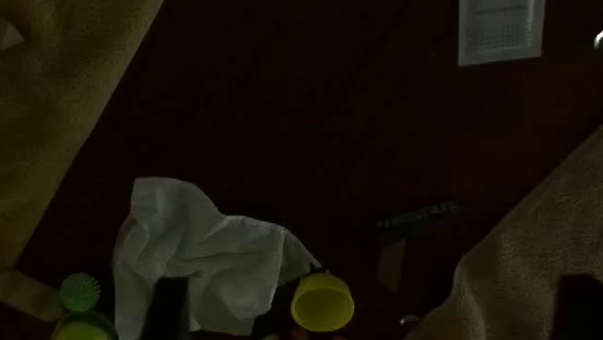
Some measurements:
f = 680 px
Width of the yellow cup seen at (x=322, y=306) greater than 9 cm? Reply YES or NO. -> NO.
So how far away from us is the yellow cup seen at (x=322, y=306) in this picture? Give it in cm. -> 65.6 cm.
